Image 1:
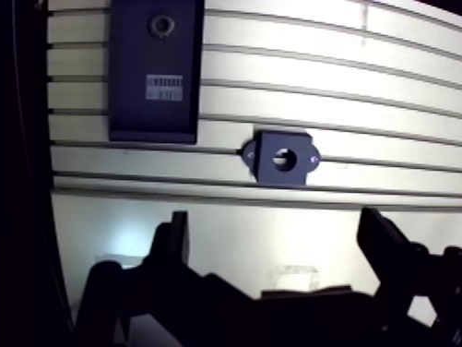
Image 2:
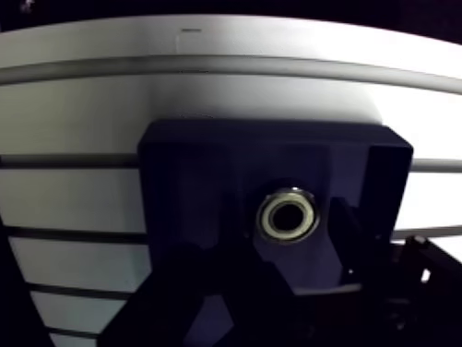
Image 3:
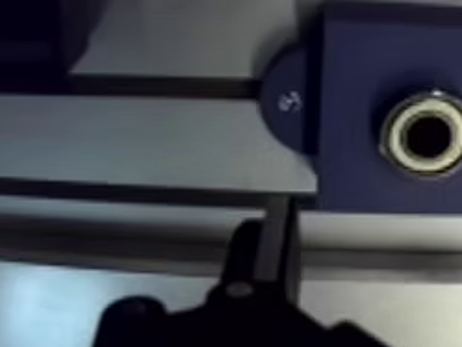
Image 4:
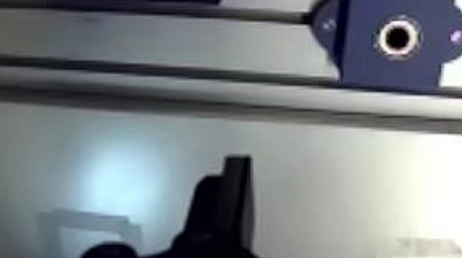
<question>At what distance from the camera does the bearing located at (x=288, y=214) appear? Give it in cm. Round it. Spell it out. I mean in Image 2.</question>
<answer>eighteen centimetres</answer>
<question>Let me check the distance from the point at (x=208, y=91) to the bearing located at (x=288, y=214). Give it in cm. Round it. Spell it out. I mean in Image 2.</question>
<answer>seven centimetres</answer>
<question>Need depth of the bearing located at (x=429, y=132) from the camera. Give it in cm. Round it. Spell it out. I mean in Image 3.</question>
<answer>twenty-four centimetres</answer>
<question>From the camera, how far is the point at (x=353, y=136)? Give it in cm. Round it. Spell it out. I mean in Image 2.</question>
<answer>sixteen centimetres</answer>
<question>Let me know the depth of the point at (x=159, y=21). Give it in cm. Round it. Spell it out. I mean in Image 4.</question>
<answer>forty-six centimetres</answer>
